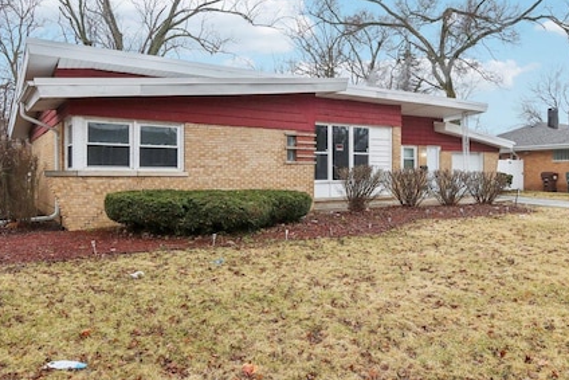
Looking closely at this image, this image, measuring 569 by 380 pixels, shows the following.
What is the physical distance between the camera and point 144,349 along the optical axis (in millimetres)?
3859

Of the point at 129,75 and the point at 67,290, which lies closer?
the point at 67,290

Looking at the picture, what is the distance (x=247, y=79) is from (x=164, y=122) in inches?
93.3

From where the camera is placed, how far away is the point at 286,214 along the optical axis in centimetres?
975

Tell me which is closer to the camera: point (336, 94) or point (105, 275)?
point (105, 275)

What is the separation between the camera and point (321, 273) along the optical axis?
613 cm

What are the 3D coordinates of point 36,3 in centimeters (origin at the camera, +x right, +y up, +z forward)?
(-1299, 984, 2391)

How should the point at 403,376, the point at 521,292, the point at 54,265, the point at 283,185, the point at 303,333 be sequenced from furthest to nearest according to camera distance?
the point at 283,185, the point at 54,265, the point at 521,292, the point at 303,333, the point at 403,376

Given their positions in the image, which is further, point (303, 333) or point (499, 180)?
point (499, 180)

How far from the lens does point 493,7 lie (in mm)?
26556

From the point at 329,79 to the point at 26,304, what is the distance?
29.6ft

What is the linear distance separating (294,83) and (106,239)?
591 centimetres

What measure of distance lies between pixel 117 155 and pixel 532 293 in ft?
27.0

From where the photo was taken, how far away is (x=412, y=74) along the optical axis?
1198 inches

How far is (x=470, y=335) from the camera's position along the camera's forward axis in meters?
4.08

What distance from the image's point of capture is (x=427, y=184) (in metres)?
12.6

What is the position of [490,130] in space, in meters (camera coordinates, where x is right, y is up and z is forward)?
(21.72, 6.24, 46.01)

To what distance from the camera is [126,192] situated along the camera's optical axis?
890cm

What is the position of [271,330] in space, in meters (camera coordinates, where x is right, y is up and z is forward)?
(-0.11, -1.31, 4.24)

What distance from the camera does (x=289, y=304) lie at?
4946 millimetres

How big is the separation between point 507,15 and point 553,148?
8918 mm

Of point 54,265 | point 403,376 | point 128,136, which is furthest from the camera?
point 128,136

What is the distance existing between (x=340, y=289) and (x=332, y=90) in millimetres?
7613
